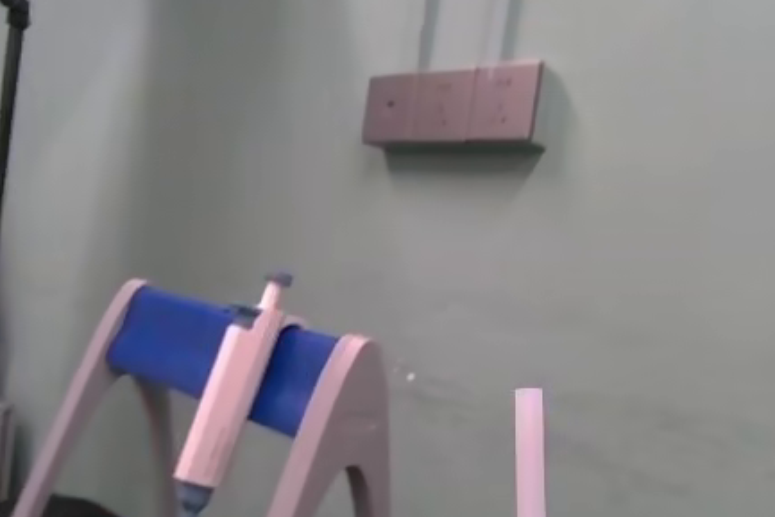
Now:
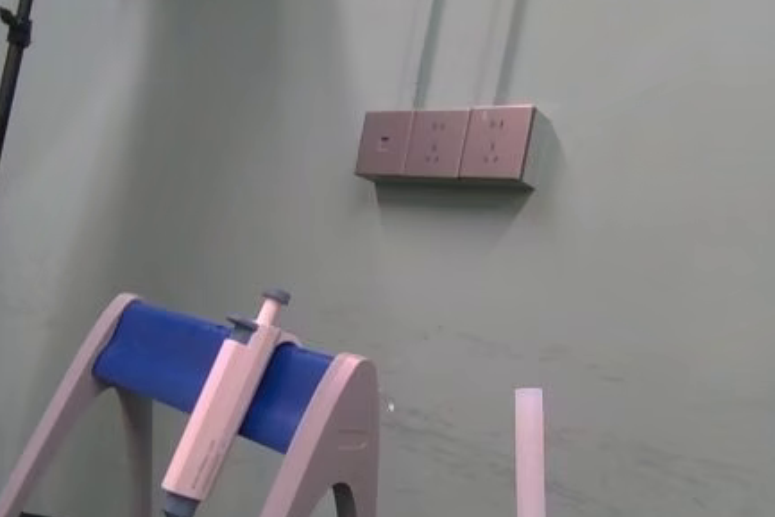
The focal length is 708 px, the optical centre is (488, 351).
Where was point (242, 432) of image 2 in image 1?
[252, 417]
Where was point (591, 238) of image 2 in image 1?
[604, 198]
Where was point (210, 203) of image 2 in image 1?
[221, 177]
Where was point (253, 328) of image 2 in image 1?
[256, 313]
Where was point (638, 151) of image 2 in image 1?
[650, 104]
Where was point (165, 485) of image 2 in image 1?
[178, 475]
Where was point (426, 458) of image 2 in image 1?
[447, 428]
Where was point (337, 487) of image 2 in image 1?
[349, 469]
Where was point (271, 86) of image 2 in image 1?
[274, 54]
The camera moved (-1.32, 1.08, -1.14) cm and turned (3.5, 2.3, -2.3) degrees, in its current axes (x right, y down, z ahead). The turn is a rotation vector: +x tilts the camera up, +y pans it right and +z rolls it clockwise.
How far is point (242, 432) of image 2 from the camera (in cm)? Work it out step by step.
Same point in image 1: (252, 417)
Lens distortion: small
With the camera's turn undone = (252, 417) rotated by (-3.5, -2.3, 2.3) degrees = (215, 452)
Shift in x = 215 - 242 = -27 px
Pixels from centre = 215 - 488 = -273 px
Depth = (focal length × move right - pixels from centre × move ahead) / shift = (708 × (-1.32) - (-273) × (-1.14)) / (-27) = (-934.56 - 311.22) / (-27) = -1245.78 / (-27) = 46.1 cm
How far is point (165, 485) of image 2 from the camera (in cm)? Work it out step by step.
Same point in image 1: (178, 475)
Lens distortion: small
With the camera's turn undone = (178, 475) rotated by (-3.5, -2.3, 2.3) degrees = (134, 509)
Shift in x = 134 - 165 = -31 px
Pixels from centre = 134 - 488 = -354 px
Depth = (focal length × move right - pixels from centre × move ahead) / shift = (708 × (-1.32) - (-354) × (-1.14)) / (-31) = (-934.56 - 403.56) / (-31) = -1338.12 / (-31) = 43.2 cm
